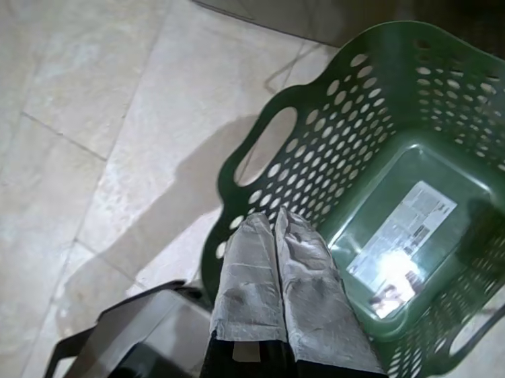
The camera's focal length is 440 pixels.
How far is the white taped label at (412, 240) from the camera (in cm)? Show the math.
Real size ≈ 19.7 cm
Edge pixels: (372, 291), (447, 198)
Size in the image = sqrt((447 - 372)^2 + (291 - 198)^2) = 119 px
Depth = focal length * real size / size in the image = 440 * 19.7 / 119 = 72.8 cm
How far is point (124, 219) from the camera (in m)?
1.026
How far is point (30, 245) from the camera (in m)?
1.159
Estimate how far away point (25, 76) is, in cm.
120.4
